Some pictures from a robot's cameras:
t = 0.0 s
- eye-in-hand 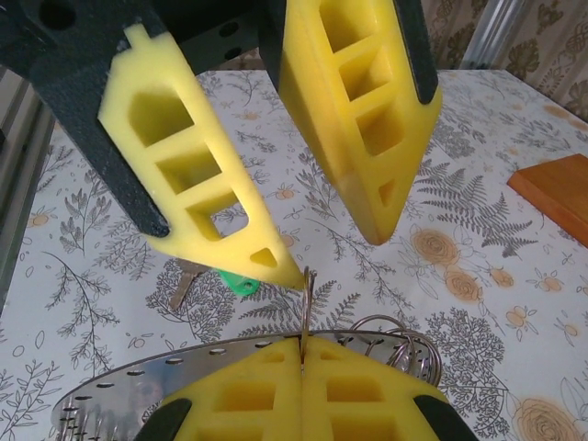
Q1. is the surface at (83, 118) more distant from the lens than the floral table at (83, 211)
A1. no

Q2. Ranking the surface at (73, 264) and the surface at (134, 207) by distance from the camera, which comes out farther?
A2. surface at (73, 264)

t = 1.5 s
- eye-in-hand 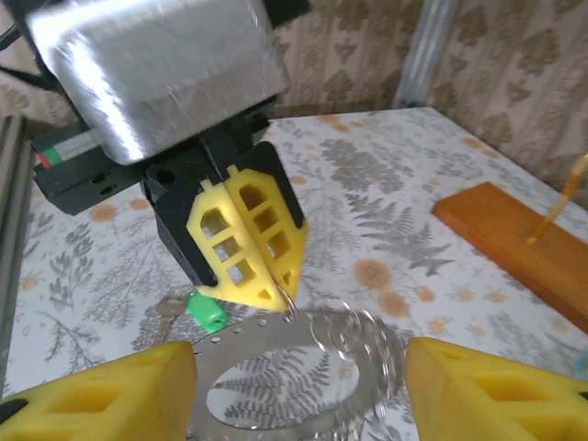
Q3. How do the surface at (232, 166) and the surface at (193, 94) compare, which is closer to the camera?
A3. surface at (193, 94)

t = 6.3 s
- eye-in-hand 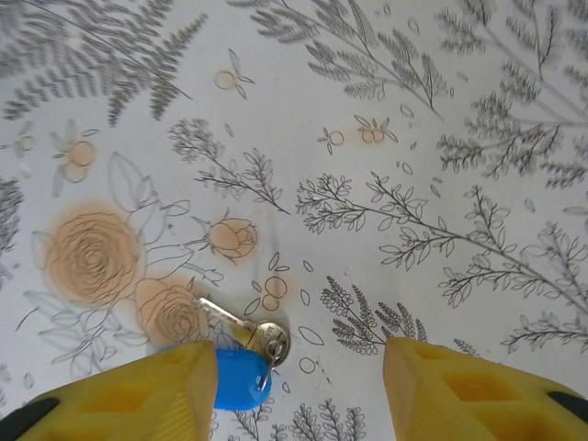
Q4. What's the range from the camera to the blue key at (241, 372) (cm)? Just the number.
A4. 13.3

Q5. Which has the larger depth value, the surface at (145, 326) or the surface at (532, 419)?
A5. surface at (145, 326)

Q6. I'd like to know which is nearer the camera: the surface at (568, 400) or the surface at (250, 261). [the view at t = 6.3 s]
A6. surface at (568, 400)

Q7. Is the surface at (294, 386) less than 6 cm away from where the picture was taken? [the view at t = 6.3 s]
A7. no

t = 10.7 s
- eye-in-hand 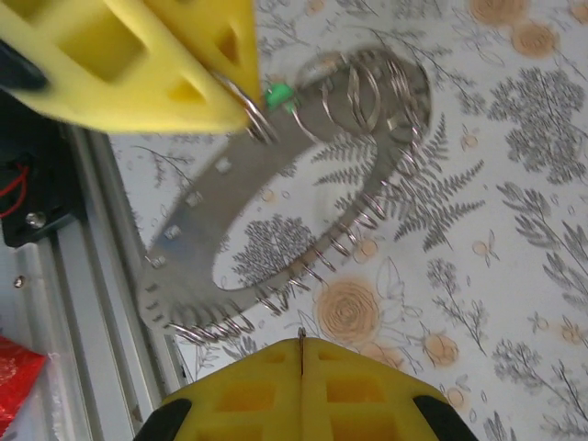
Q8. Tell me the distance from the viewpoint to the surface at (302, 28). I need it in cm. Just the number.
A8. 29.9

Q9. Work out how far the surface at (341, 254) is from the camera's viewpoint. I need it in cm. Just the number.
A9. 23.6

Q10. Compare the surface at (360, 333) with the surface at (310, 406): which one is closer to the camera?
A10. surface at (310, 406)

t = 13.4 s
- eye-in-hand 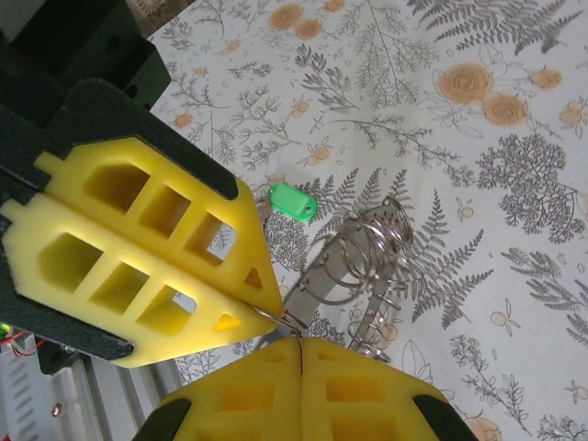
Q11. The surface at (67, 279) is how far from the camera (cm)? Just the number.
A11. 7.6

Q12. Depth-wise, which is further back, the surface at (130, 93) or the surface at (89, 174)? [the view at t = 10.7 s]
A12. surface at (89, 174)

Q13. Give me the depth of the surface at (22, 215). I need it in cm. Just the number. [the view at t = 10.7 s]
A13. 28.9

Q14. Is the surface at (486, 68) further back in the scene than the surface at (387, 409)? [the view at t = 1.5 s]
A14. yes

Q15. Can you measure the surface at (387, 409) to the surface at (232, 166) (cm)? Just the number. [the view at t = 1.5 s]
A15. 23.6

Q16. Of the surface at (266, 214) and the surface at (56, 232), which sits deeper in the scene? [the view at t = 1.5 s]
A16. surface at (56, 232)

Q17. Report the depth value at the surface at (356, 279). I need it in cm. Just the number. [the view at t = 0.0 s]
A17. 27.6

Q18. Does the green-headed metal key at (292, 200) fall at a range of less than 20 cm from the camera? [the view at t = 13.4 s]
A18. no

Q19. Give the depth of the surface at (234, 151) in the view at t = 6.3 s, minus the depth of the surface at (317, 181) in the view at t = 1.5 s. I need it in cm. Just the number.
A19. -35.0

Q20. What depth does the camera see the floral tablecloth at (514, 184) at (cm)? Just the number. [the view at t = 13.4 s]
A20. 24.8

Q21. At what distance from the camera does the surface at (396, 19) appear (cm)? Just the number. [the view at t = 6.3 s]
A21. 14.9

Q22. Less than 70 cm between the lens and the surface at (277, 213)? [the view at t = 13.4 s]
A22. yes

